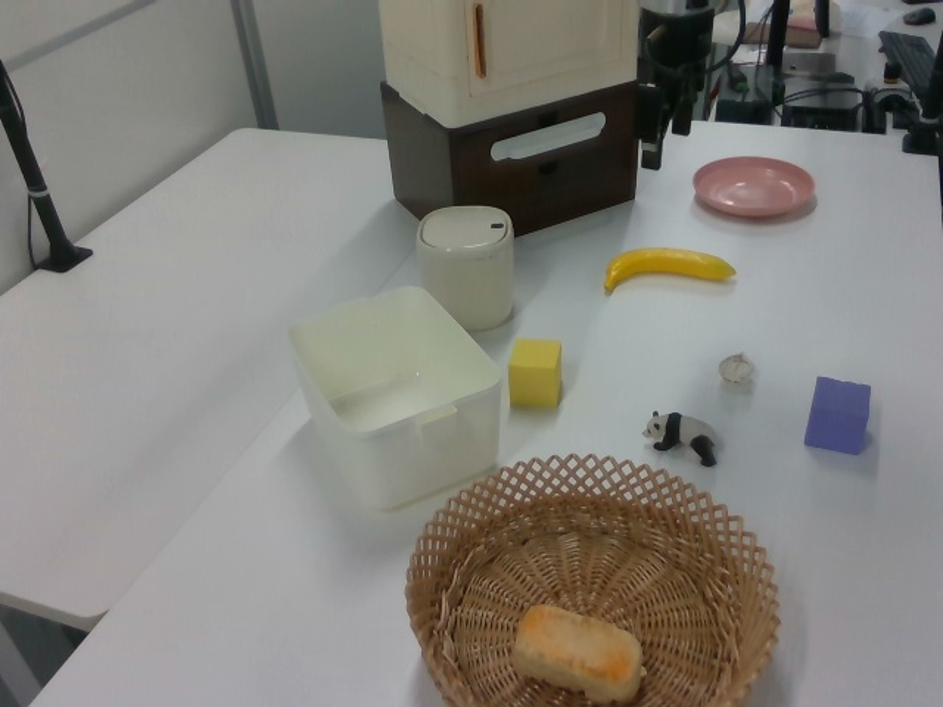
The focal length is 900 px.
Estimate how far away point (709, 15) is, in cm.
92.3
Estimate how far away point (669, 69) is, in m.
0.94
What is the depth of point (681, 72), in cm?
97.2
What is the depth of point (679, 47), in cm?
92.6
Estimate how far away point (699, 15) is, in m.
0.93
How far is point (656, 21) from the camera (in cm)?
92.0
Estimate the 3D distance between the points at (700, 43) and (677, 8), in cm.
5.3
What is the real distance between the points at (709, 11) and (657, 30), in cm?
6.0
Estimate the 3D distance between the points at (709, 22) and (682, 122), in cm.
15.0
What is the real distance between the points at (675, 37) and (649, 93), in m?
0.06
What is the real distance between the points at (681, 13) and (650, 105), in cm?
9.3
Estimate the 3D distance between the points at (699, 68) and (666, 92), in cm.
9.8
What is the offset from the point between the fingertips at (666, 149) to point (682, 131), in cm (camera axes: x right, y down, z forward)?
2.5, -2.7, 2.5
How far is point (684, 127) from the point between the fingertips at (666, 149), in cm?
4.5
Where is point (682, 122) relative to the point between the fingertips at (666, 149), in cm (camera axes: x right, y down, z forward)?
2.3, -3.5, 1.9
